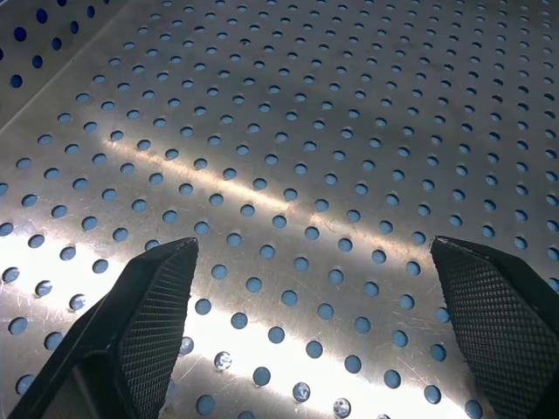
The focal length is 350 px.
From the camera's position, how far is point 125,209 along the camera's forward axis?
0.504ft

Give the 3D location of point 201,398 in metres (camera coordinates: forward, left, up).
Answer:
(0.122, 0.026, -0.068)

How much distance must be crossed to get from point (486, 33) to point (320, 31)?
123 millimetres

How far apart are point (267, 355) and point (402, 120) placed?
0.14 metres

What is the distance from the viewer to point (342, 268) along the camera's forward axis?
15.0 centimetres

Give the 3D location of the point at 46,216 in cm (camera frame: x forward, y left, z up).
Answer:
(14.9, 9.9, -0.3)

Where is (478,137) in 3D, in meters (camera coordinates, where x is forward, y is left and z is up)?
(0.194, -0.117, 0.041)

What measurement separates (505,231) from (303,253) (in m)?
0.10

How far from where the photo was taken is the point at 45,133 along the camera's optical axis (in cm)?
16.9

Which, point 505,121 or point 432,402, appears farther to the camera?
point 505,121

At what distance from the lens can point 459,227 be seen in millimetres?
165

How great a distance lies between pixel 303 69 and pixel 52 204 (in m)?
0.15

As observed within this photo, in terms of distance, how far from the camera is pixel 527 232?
16.8cm

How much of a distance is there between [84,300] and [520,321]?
0.14 meters

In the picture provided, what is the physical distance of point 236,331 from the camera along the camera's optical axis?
5.28 inches

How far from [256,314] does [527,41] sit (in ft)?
0.89

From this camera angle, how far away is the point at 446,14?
25.0 centimetres

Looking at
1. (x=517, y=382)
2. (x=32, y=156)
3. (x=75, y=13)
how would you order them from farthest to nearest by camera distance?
(x=75, y=13) > (x=32, y=156) > (x=517, y=382)

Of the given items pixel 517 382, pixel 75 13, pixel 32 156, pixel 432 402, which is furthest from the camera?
pixel 75 13

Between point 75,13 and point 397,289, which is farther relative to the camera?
point 75,13

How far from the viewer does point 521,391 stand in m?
0.07

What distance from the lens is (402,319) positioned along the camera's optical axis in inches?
5.57

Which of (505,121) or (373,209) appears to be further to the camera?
(505,121)
